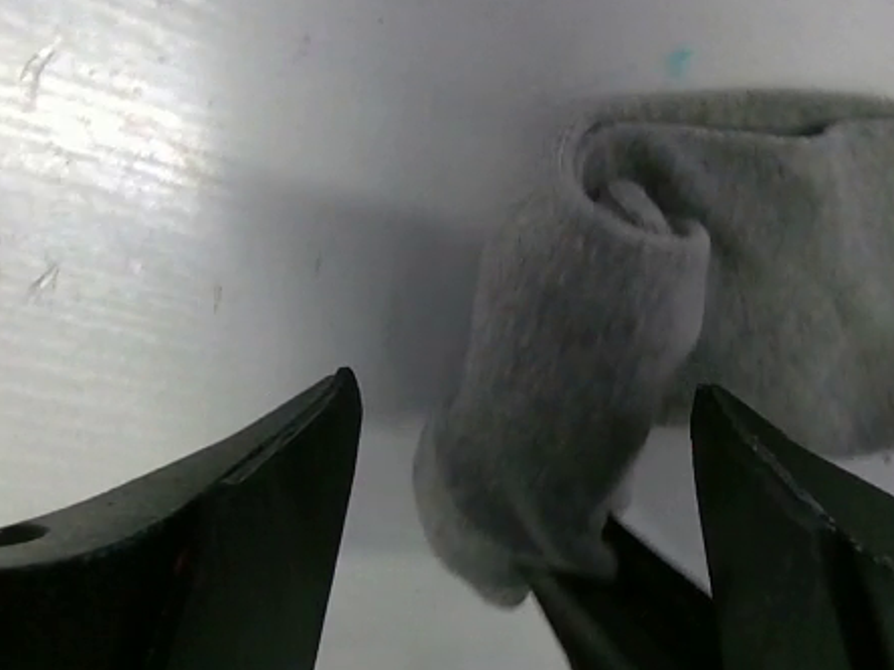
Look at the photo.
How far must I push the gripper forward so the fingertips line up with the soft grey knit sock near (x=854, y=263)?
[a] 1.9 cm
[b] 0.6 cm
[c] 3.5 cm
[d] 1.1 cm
c

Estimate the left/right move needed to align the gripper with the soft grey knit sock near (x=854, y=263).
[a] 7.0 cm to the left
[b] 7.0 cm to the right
b

